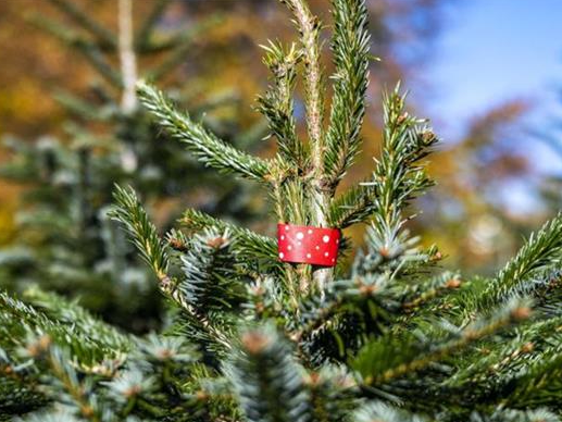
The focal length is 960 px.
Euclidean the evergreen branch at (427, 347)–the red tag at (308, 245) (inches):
5.6
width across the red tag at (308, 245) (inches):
1.1
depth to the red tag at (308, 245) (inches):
28.1
